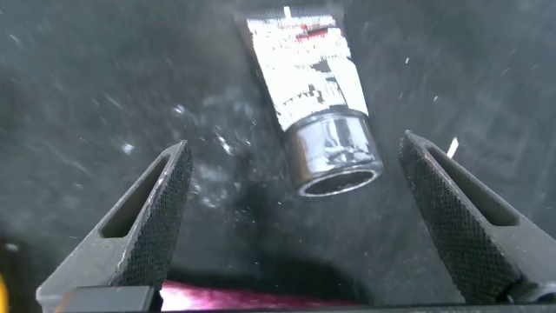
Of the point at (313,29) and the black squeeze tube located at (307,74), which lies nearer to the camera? The black squeeze tube located at (307,74) sits closer.
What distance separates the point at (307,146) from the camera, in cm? I'd estimate 13.5 centimeters.
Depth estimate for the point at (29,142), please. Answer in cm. Maybe 16.0 centimeters.
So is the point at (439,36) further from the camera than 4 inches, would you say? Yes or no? yes
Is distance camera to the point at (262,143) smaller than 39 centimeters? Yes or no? yes
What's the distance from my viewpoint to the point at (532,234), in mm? Its depth is about 72 millimeters.
